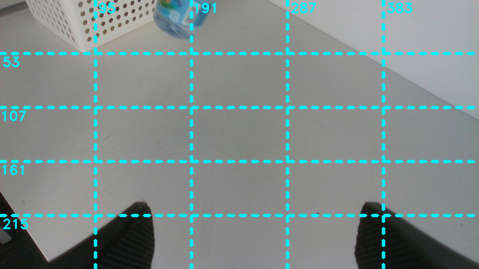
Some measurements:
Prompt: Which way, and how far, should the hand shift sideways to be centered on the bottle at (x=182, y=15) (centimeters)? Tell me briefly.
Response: It comes to 7.7 centimetres left.

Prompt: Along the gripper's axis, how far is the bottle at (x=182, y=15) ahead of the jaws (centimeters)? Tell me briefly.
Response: Something like 33.1 centimetres.

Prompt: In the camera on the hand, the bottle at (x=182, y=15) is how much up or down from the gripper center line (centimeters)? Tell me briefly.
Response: The bottle at (x=182, y=15) is 6.4 centimetres up.

